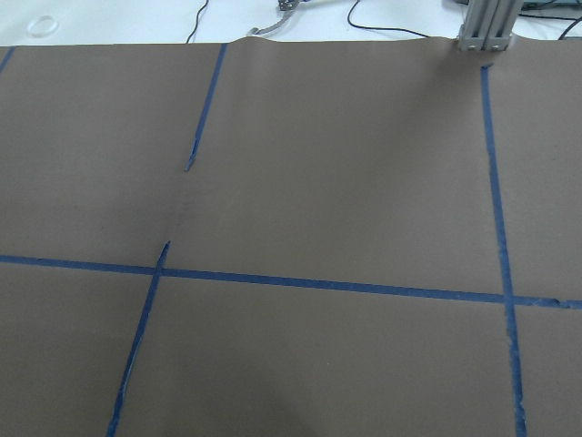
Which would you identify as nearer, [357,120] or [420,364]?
[420,364]

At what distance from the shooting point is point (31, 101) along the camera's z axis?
0.657m

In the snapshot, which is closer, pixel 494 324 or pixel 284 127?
pixel 494 324

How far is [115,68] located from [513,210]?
60.9 centimetres

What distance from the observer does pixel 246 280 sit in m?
0.500

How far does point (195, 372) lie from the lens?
18.05 inches

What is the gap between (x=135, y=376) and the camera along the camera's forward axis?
0.462 meters

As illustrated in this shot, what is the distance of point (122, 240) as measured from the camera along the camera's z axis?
0.537 metres

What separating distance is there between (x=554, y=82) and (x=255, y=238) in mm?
464

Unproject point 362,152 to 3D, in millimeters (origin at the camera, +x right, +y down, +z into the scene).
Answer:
(95, -98, 565)

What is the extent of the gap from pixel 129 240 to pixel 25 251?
0.136m

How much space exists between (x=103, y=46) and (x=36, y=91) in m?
0.127

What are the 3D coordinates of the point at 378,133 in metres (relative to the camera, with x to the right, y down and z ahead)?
(0.118, -0.125, 0.576)

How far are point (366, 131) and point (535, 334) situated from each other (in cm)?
31.5

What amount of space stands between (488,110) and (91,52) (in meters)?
0.617

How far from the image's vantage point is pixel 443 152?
0.554m

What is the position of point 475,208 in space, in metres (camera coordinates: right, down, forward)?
(0.222, -0.022, 0.515)

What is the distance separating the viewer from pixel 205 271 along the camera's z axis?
1.672 ft

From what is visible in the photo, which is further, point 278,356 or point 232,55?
point 232,55

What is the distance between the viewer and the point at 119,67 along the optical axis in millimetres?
674

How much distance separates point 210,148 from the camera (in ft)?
1.931
